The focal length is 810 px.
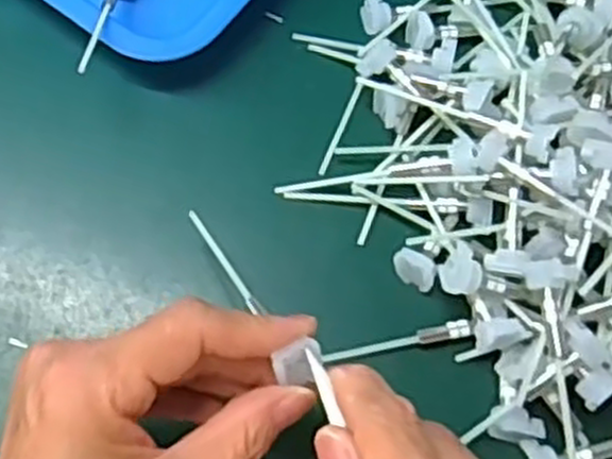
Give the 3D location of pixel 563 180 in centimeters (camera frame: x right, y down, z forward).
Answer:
(10.1, -2.1, 34.1)

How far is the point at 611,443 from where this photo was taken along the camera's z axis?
34.3 cm

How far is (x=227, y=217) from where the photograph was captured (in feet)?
1.195

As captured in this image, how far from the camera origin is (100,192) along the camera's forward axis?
365 millimetres

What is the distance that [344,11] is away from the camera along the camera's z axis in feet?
1.324

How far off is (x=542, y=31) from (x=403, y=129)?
7.7cm

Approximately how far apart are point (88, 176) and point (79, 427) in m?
0.155

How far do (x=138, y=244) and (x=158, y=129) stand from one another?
5.7cm

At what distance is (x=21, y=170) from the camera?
0.366 meters

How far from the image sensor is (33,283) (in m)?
0.351

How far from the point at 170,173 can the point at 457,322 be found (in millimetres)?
139

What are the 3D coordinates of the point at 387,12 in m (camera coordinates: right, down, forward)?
(0.039, -0.106, 0.392)

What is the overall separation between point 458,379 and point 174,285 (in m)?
0.123

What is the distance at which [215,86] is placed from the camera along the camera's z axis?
0.387 meters

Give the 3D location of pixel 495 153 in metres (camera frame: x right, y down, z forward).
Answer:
(0.076, -0.032, 0.343)

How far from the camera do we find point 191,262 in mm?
359

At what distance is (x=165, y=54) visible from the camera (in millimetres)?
363

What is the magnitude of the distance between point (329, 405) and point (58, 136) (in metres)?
0.186
